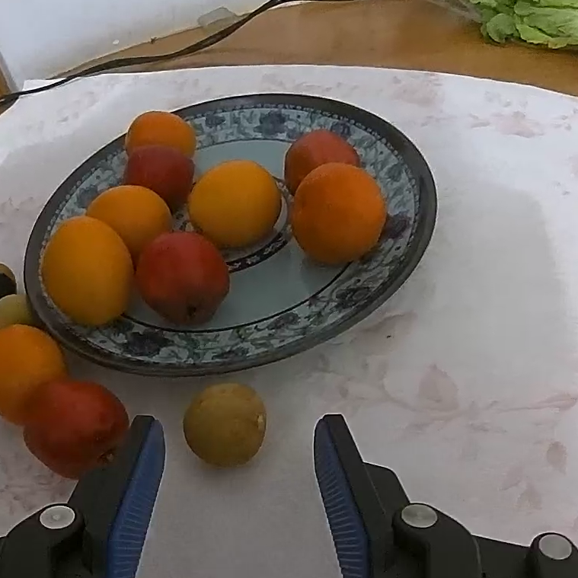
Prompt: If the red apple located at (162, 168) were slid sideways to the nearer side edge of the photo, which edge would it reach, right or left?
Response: Left.

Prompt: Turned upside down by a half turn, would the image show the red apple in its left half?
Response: No.

